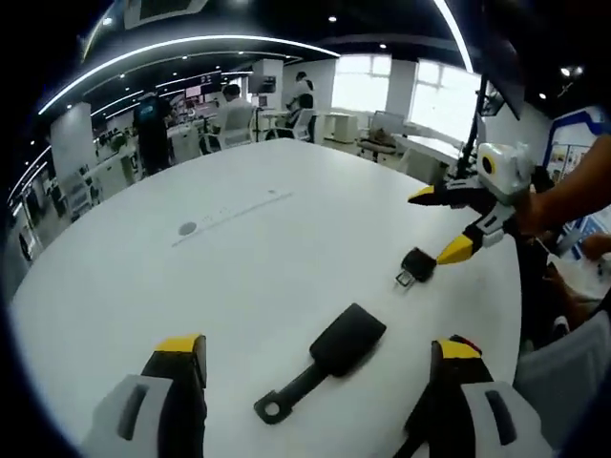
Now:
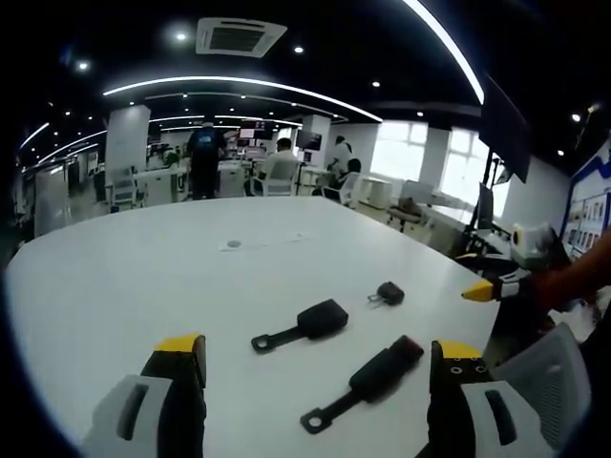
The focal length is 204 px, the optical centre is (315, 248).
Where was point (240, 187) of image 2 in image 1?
[195, 148]
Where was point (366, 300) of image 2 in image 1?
[390, 279]
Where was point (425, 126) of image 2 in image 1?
[388, 58]
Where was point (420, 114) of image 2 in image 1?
[383, 46]
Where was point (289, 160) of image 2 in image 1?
[243, 108]
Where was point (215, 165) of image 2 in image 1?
[164, 134]
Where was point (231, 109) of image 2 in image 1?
[174, 73]
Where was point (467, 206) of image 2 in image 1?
[439, 135]
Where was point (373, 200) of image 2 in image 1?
[339, 135]
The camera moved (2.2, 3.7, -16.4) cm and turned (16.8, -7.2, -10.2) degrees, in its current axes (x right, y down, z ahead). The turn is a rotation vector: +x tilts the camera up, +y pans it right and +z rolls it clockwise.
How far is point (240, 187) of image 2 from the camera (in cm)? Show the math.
Match in image 1: (195, 148)
Lens distortion: too large to triangulate
Depth by eye ≈ 310.3 cm
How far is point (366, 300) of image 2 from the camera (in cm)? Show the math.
Match in image 1: (390, 279)
Lens distortion: small
Corrected for the turn = (390, 279) rotated by (-16.8, 7.2, 10.2) degrees = (417, 367)
Disparity in y = 367 − 300 = 67 px
Pixels from centre = 367 − 248 = 119 px
Depth = (focal length × move down − pixels from centre × move ahead) ÷ disparity = (204 × 3.7 − 119 × (-16.4)) ÷ 67 = (754.8 − (-1951.6)) ÷ 67 = 2706.4 ÷ 67 = 40.4 cm
